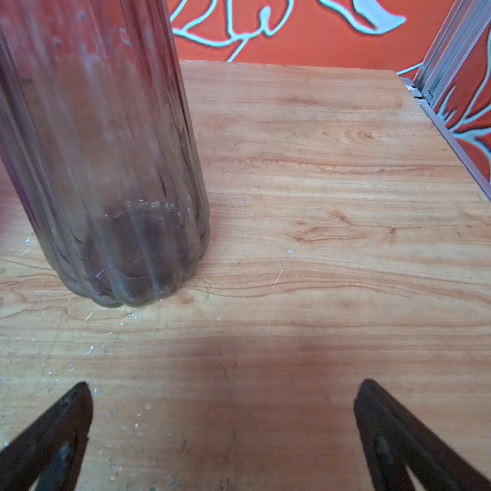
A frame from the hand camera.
### How far forward, along the gripper's axis, is the brown vase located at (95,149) from the tips of the jaws?
46 mm

### Gripper-to-brown vase alignment offset, please.
51 mm to the left, then 69 mm up

